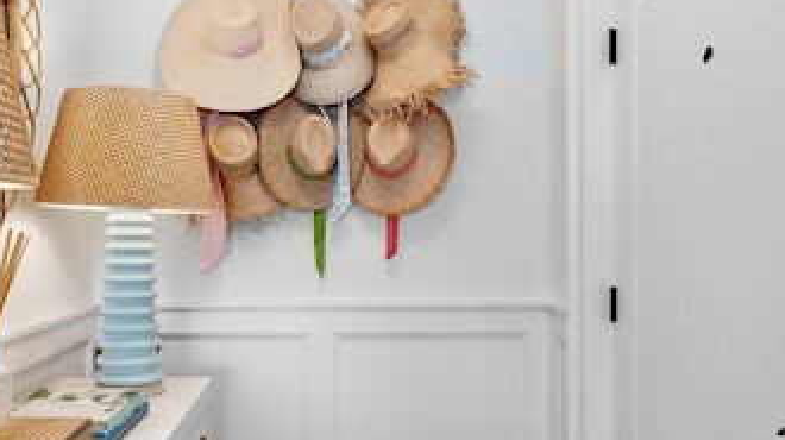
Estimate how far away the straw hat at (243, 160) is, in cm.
235.4
